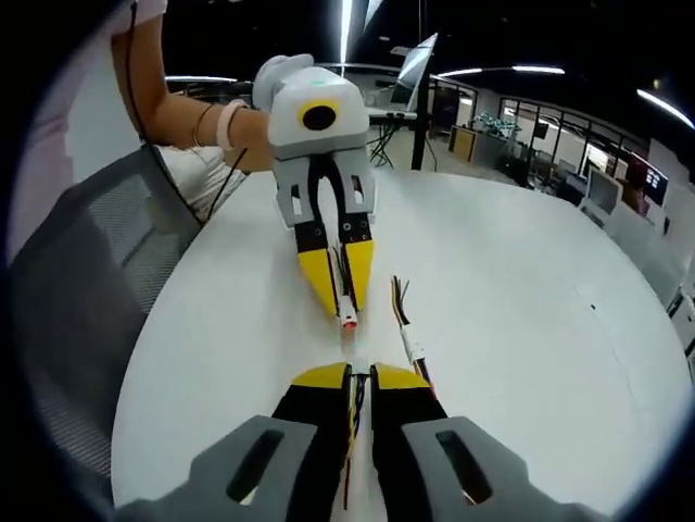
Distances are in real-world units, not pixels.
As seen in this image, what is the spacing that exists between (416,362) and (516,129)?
18.465 feet

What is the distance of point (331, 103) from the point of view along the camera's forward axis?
122mm

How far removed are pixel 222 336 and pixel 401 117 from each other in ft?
1.82

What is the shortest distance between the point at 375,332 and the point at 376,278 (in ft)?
0.22

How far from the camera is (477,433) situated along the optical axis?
0.146 feet

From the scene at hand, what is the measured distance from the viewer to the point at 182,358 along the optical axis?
0.14 m

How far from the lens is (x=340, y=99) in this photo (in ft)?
0.40

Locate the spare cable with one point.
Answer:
[407, 326]

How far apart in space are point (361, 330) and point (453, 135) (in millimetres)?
5290

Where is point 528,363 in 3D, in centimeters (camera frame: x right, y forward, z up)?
(16.2, 15.0, -9.5)

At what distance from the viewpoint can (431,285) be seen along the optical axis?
0.23m

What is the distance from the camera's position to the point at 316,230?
0.16 meters

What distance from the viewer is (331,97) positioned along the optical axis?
119mm

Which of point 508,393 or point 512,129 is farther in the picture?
point 512,129

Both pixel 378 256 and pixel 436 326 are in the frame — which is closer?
pixel 436 326

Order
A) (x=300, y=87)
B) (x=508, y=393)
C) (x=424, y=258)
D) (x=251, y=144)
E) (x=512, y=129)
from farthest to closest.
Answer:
1. (x=512, y=129)
2. (x=424, y=258)
3. (x=251, y=144)
4. (x=508, y=393)
5. (x=300, y=87)

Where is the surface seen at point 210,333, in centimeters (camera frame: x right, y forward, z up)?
(-13.1, 17.0, -6.5)

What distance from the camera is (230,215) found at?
338 millimetres
